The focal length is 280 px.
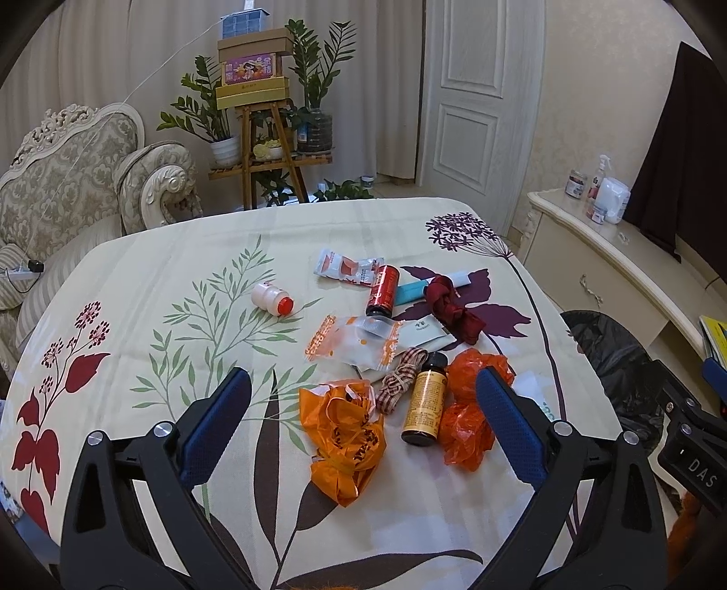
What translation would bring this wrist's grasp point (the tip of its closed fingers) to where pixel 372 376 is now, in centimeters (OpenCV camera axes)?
(0.6, 2.8, 7.4)

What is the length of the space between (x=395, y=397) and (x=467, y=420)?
5.6 centimetres

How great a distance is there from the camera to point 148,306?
10.23 inches

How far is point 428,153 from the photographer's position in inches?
75.18

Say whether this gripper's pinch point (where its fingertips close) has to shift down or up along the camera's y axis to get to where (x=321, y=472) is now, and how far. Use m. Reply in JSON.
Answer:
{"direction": "down", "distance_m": 0.064}

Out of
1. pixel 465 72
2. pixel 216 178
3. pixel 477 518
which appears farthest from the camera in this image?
pixel 465 72

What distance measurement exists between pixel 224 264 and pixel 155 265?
0.128 meters

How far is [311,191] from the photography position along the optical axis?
1.454 meters

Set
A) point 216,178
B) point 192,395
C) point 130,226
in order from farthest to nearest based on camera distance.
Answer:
point 216,178
point 130,226
point 192,395

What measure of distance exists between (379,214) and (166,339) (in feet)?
1.074

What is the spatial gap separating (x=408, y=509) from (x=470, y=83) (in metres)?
1.957

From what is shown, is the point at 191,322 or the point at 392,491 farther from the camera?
the point at 191,322

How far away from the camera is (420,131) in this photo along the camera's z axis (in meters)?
1.860

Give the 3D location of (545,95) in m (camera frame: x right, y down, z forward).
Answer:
(0.930, -1.012, 0.940)

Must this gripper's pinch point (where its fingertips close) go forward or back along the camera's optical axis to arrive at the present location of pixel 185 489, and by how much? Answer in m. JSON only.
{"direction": "back", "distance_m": 0.087}

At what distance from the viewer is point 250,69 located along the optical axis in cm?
76.9

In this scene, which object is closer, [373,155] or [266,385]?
[266,385]

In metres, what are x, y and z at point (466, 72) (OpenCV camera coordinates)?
(0.638, -1.384, 1.270)

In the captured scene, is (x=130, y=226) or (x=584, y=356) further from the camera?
(x=130, y=226)

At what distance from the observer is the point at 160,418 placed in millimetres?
167

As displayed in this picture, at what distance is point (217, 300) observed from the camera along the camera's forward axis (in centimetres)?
27.0

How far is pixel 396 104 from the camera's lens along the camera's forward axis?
168.7 centimetres

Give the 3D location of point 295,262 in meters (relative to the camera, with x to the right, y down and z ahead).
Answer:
(-0.081, -0.035, 0.319)

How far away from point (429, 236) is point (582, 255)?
0.727 m

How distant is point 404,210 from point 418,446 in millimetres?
339

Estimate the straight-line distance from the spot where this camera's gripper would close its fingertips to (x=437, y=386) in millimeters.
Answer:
78

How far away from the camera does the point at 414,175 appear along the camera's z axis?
2082mm
